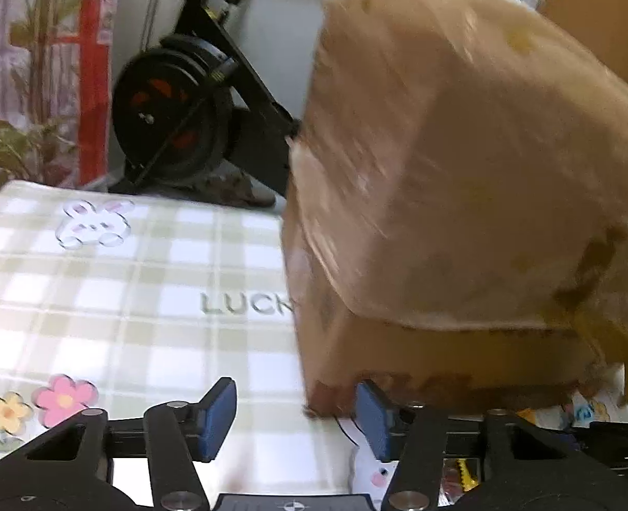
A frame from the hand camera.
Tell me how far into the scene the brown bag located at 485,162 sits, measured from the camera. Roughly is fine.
approximately 129mm

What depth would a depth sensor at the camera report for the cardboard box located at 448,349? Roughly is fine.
approximately 195mm

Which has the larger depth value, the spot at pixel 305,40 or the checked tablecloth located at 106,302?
the spot at pixel 305,40

